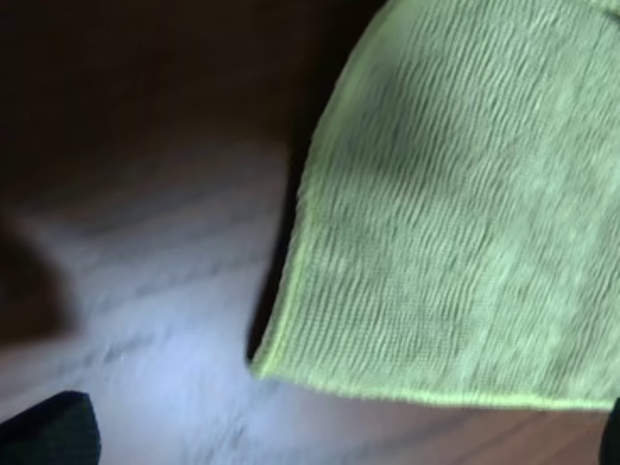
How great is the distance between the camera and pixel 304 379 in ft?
0.423

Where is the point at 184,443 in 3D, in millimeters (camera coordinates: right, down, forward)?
(-29, 50, 131)

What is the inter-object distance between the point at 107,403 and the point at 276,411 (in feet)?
0.132

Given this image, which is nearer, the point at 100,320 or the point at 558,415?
the point at 100,320

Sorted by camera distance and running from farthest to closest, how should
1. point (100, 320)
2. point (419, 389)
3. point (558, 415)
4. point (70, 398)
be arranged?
point (558, 415) → point (419, 389) → point (100, 320) → point (70, 398)

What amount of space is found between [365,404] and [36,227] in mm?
93

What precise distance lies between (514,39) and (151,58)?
0.079 meters

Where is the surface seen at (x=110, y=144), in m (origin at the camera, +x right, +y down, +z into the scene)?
(-0.037, -0.016, 0.104)

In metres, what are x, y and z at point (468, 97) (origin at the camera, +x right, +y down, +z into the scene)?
(0.036, -0.031, 0.123)

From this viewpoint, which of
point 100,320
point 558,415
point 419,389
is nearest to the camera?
point 100,320

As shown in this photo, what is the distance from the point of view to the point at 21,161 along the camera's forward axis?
3.93 inches

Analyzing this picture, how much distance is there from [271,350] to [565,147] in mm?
93

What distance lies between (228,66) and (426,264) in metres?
0.067

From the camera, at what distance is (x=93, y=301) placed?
11.2cm

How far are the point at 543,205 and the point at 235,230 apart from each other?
8.5 centimetres

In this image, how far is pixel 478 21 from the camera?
11.7 cm

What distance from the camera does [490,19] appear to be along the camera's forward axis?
0.388ft

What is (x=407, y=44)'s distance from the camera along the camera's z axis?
0.114m

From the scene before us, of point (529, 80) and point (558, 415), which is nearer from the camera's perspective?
point (529, 80)

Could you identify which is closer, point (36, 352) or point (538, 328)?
point (36, 352)

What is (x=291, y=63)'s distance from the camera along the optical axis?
0.112 m

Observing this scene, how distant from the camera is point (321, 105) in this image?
117 mm

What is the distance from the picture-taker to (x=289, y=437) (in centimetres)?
14.2
